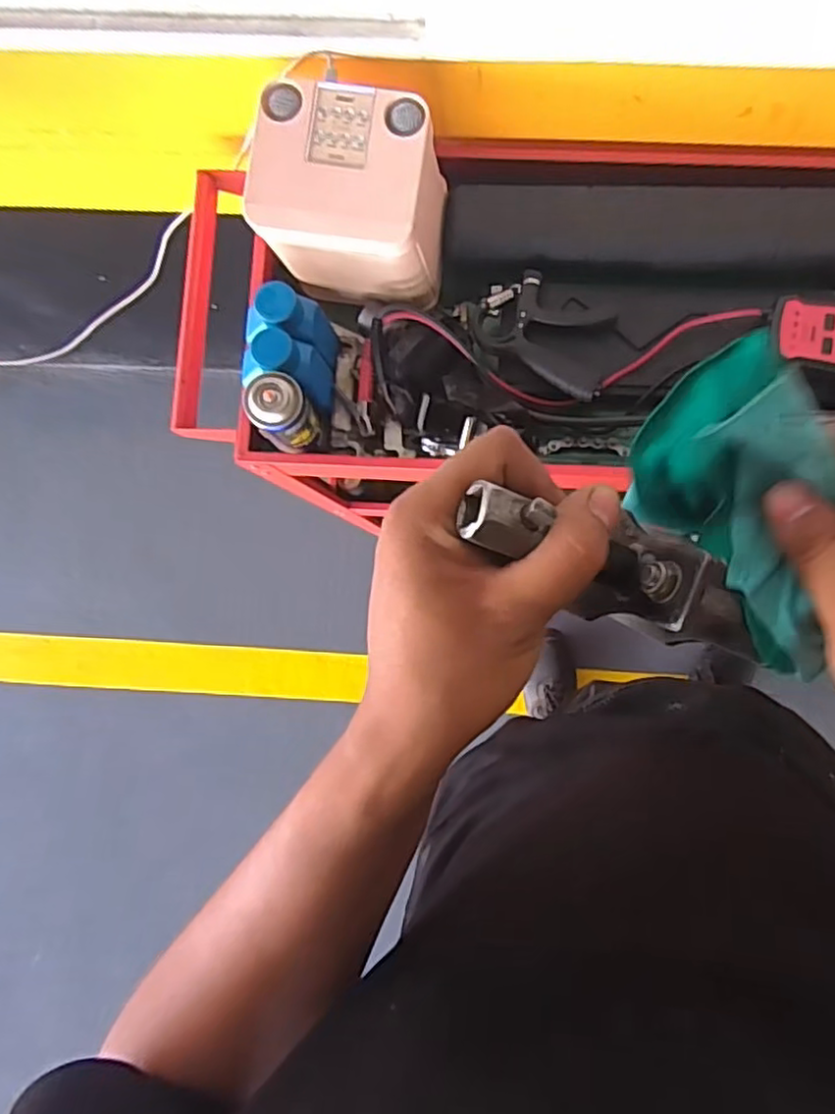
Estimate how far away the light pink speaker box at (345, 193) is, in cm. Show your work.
Edges: (346, 83), (346, 303)
Actual span: about 21.2 cm
Span in the image = 303 - 83 = 220 px
Focal length: about 660 px
Depth = focal length * actual span / span in the image = 660 * 21.2 / 220 = 63.6 cm
